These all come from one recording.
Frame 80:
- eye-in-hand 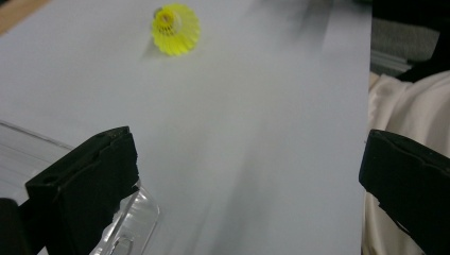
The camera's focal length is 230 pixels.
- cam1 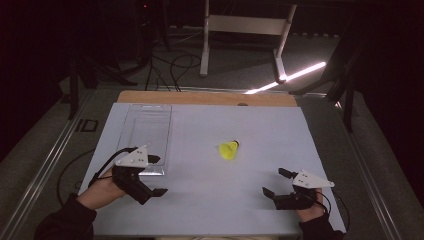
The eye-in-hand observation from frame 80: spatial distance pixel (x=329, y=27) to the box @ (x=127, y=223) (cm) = 38
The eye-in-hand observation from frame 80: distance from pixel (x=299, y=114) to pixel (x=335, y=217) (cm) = 12
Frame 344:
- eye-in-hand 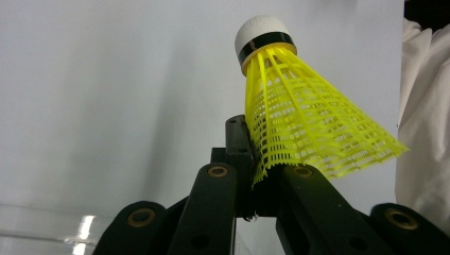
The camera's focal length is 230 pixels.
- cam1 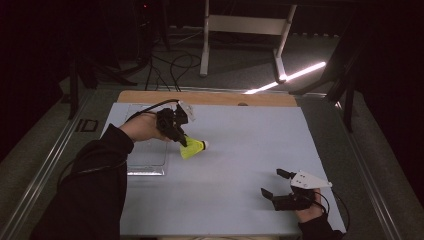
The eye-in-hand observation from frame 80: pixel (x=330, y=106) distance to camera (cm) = 28
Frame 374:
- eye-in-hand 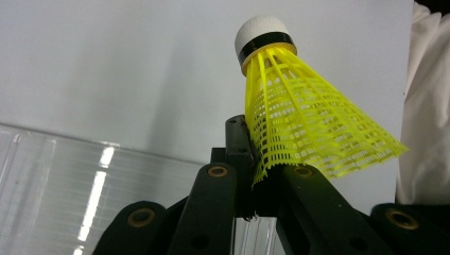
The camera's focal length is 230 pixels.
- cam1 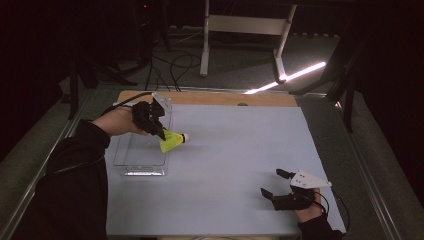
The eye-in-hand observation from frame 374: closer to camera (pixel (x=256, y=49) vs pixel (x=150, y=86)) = pixel (x=256, y=49)
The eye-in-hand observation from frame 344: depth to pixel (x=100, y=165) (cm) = 22
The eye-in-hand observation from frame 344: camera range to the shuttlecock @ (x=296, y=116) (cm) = 8
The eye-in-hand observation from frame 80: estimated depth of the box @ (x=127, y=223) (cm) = 20
